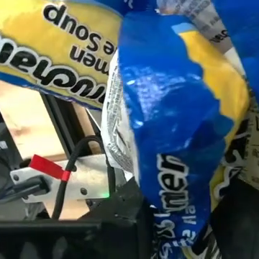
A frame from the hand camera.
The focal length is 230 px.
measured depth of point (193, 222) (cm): 7.4
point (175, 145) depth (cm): 5.5
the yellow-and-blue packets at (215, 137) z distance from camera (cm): 5.5
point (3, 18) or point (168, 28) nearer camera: point (168, 28)
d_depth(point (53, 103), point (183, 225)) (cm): 19.3
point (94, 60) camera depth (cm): 10.6
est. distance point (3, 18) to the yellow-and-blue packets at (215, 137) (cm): 8.6
